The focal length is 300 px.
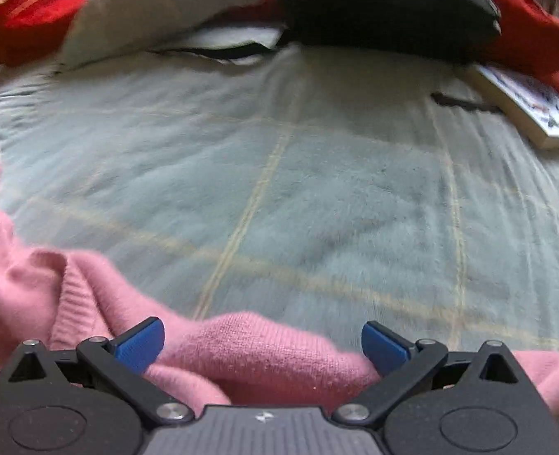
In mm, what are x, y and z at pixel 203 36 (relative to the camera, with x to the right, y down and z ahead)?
(-129, -344, 459)

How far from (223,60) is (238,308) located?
364 mm

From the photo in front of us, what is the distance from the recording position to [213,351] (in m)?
0.122

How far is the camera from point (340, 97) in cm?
32.1

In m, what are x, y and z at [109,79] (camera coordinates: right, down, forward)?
(-0.267, -0.244, 0.398)

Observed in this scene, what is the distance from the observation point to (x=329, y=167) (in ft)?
0.821

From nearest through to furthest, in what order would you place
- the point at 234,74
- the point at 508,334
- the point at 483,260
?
1. the point at 508,334
2. the point at 483,260
3. the point at 234,74

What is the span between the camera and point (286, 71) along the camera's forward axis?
36.3cm

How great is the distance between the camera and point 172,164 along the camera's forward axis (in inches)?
9.86

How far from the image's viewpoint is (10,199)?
9.30 inches

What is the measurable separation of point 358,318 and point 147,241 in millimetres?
151

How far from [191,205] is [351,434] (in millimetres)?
201

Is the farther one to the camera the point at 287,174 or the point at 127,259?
the point at 287,174

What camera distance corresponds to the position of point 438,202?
0.232 meters

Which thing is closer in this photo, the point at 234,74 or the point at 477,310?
the point at 477,310

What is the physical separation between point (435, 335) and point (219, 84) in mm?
348

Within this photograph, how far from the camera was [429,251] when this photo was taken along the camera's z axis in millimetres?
205
